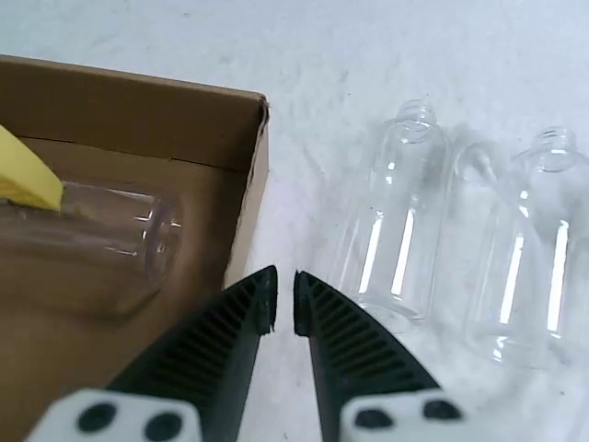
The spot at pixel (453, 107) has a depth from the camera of 24.5 cm.
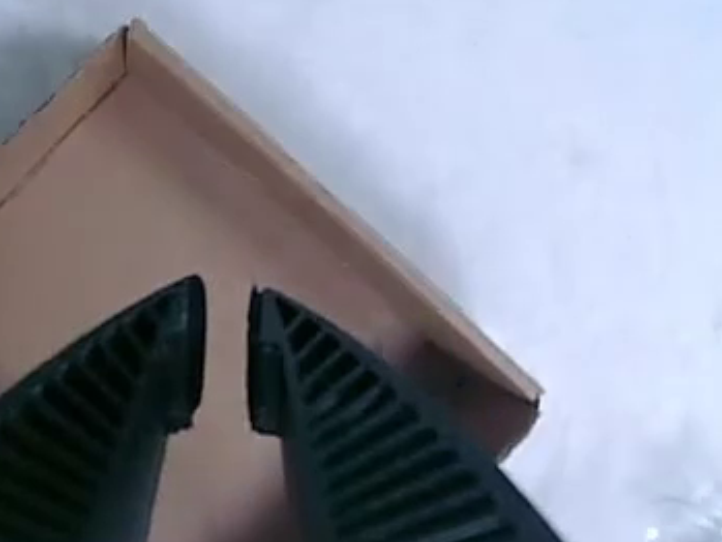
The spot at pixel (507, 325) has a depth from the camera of 31.8 cm.
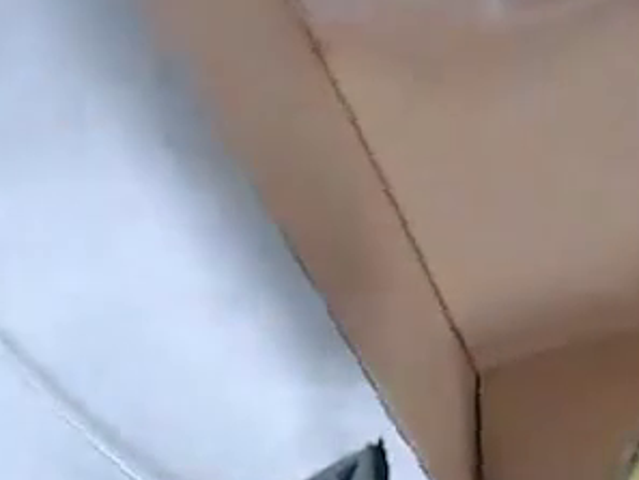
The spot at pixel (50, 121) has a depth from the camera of 19.7 cm.
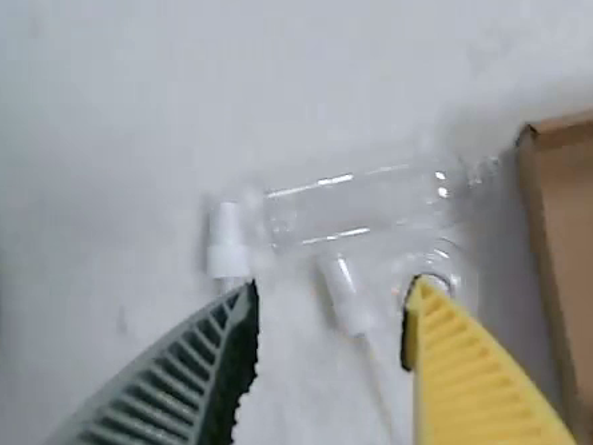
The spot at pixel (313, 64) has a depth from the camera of 32.6 cm.
